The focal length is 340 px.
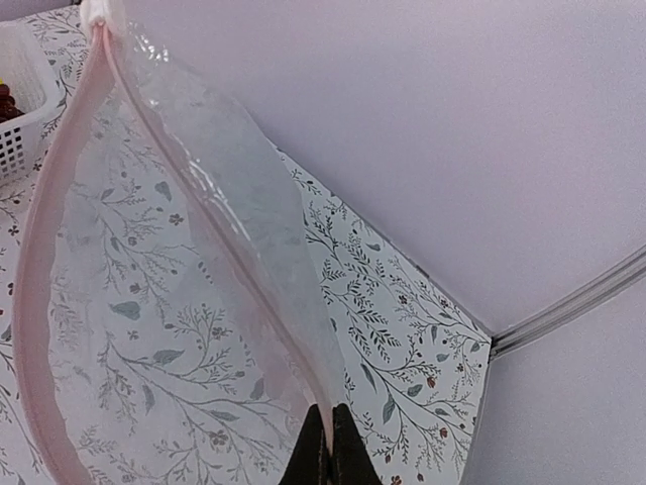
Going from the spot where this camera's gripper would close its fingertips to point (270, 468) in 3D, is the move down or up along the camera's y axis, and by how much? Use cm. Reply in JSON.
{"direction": "down", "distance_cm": 16.4}

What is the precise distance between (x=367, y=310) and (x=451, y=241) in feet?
0.608

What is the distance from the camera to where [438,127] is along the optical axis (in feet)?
1.413

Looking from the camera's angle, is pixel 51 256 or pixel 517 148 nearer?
pixel 51 256

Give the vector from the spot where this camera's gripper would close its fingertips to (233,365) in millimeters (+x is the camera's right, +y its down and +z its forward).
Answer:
(-91, 71, 225)

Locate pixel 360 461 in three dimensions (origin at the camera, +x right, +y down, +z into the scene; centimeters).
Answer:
(0.8, 4.7, 6.3)

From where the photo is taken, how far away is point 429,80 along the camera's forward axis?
400 millimetres

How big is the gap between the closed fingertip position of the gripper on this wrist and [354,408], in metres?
0.296

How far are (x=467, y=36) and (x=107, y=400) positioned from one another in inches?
21.42

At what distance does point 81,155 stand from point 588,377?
738 millimetres

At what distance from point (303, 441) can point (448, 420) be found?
0.424 m

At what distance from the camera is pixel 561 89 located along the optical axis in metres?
0.326

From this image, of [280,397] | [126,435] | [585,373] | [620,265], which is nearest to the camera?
[126,435]

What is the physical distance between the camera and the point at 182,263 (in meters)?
0.351

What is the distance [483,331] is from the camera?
1.795 ft

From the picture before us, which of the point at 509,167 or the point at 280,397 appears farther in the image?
the point at 509,167

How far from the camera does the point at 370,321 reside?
0.437m

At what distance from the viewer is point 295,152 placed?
552mm

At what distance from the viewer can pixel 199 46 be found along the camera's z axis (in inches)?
20.05

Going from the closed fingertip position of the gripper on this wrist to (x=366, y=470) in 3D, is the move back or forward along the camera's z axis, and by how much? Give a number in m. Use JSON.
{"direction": "back", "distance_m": 0.033}

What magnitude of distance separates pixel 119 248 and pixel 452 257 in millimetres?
477

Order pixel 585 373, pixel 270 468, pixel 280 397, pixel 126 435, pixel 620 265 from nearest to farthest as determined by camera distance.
pixel 126 435 < pixel 270 468 < pixel 280 397 < pixel 585 373 < pixel 620 265

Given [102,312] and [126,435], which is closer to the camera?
[126,435]

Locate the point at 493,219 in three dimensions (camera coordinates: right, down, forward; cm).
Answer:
(25.0, -3.0, 46.7)

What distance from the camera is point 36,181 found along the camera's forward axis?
298 mm

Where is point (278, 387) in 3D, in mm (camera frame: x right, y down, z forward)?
(-47, 150, 328)

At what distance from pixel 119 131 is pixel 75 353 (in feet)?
0.974
